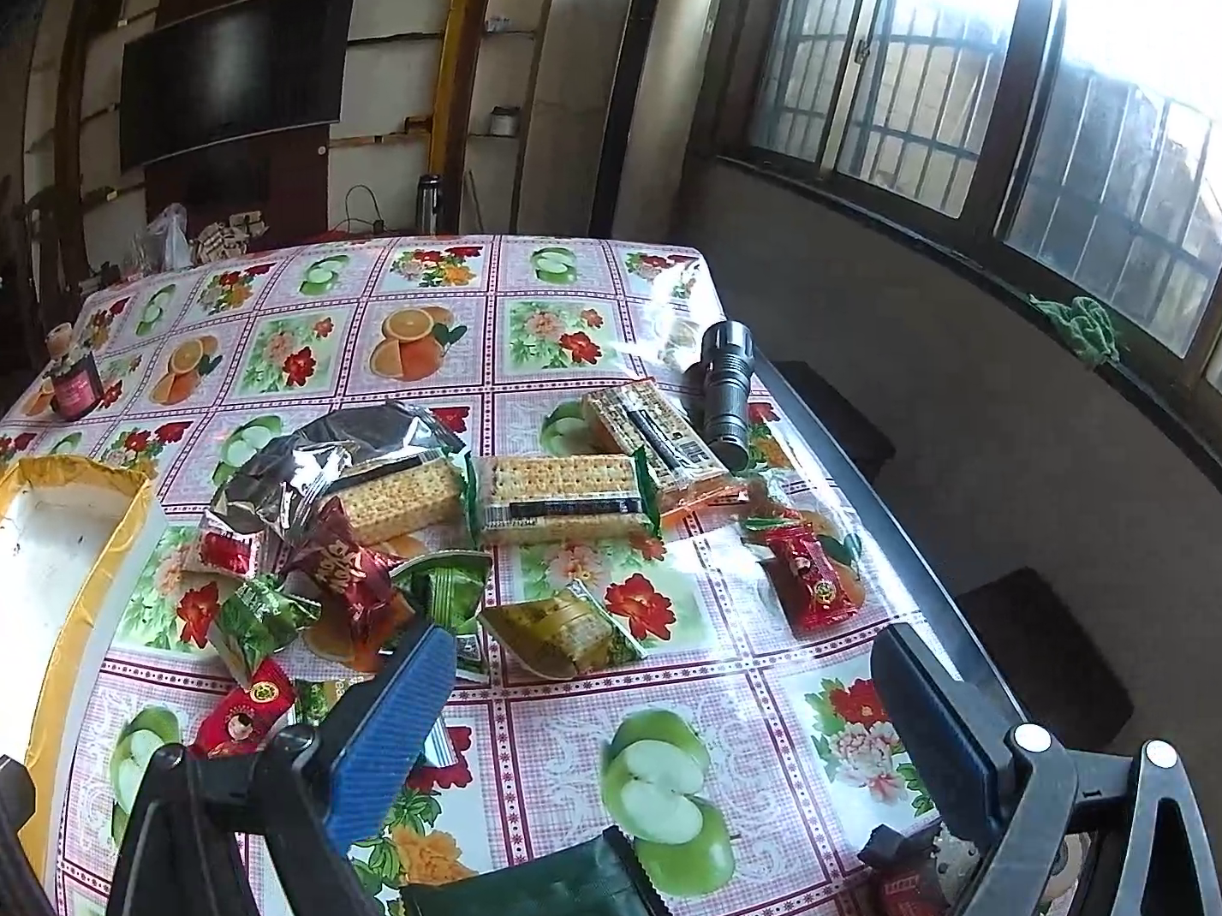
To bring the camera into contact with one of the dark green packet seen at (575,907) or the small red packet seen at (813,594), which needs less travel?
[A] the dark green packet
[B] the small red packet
[A]
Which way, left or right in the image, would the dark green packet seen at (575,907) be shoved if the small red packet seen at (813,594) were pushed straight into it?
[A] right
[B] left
[B]
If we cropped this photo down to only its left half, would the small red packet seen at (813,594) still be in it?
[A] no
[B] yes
[A]
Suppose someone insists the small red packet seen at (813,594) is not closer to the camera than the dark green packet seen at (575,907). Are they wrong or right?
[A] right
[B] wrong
[A]
